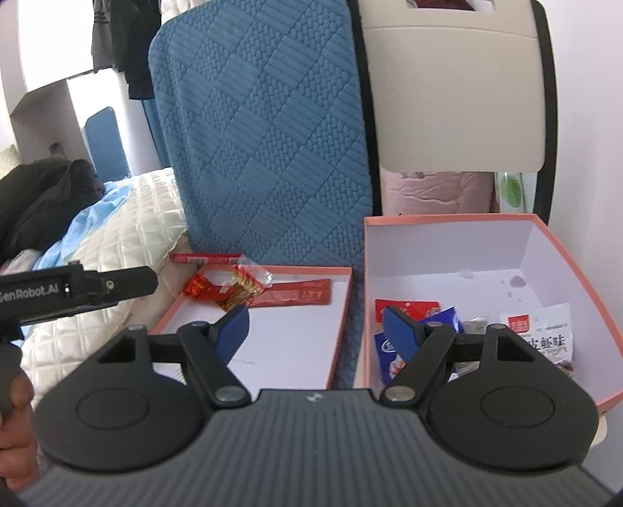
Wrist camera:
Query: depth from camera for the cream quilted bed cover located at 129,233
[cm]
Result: It's about 48.7 cm away.
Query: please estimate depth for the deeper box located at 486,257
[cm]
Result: 43.5 cm, roughly.
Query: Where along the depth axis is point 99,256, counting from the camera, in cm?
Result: Roughly 44.2 cm.
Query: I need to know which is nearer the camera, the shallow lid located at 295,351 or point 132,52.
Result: It looks like the shallow lid located at 295,351 is nearer.
